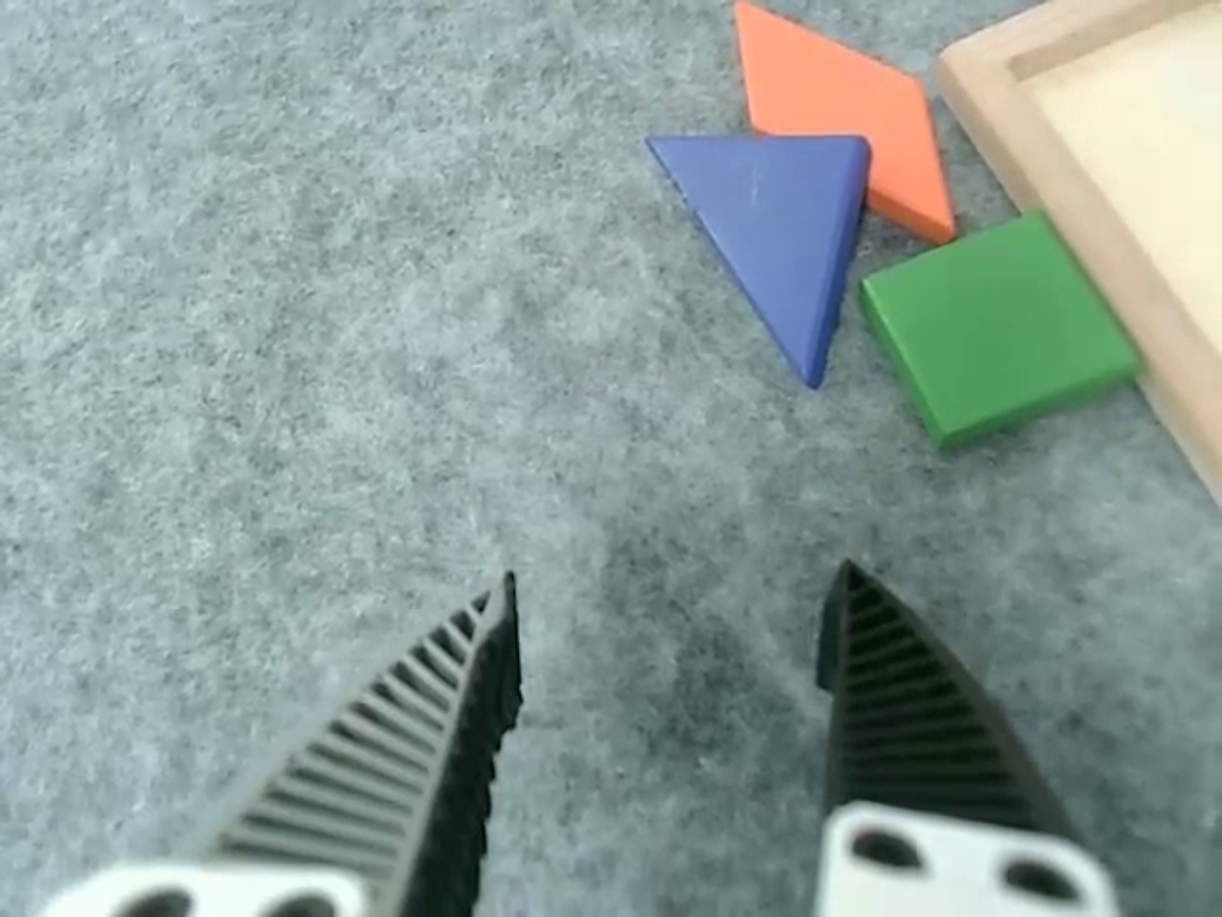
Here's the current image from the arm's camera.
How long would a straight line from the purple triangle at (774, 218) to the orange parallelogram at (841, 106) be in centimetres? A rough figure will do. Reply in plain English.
It comes to 3 centimetres.
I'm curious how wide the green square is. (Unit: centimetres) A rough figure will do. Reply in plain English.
I'd estimate 4 centimetres.
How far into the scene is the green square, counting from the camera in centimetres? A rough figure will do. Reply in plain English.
16 centimetres.
